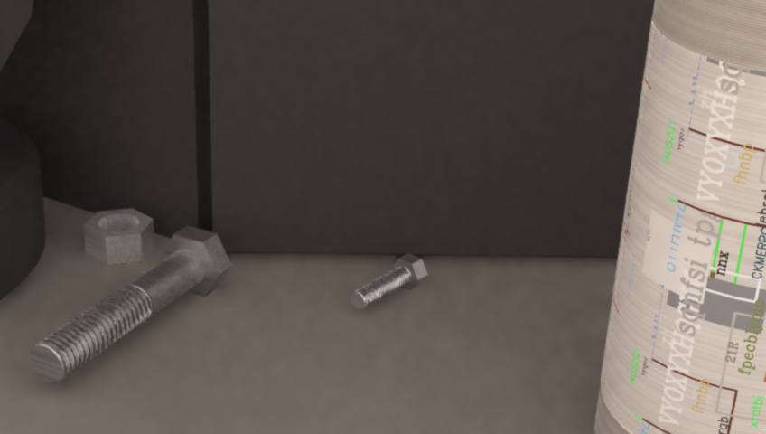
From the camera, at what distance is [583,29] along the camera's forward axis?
36.9cm

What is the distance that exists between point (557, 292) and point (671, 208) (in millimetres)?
123

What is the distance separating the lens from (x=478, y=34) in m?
0.367

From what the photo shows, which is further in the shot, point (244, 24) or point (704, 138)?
point (244, 24)

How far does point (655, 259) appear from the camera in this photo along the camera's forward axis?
0.273 metres

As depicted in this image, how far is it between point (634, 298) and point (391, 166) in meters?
0.121

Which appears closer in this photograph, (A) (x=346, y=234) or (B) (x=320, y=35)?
(B) (x=320, y=35)

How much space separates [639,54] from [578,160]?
0.126 feet

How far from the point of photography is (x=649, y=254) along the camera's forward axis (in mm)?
274

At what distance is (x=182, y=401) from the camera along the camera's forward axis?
0.323 meters

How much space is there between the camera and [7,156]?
0.376 m

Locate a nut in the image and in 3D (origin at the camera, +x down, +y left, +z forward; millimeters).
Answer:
(119,236), at (6, 83, 386)

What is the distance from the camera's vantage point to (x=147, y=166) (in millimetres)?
401

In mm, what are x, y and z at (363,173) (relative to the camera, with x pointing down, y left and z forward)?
(-14, 6, 385)

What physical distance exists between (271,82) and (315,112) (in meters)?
0.016

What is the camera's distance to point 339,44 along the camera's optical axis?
0.366 meters

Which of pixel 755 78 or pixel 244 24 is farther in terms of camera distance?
pixel 244 24

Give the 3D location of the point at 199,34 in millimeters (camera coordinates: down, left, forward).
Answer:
(-56, 56, 373)
